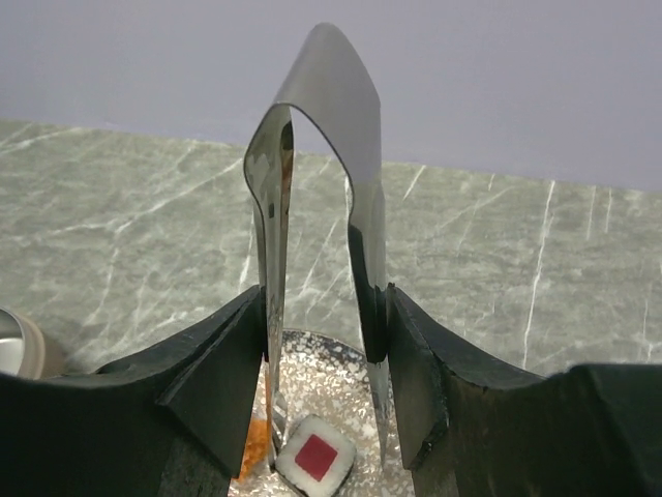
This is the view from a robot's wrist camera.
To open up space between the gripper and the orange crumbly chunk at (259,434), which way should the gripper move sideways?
right
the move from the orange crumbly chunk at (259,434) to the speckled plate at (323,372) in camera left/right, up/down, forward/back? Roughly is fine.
right: 40 mm, up: 26 mm, forward: 47 mm
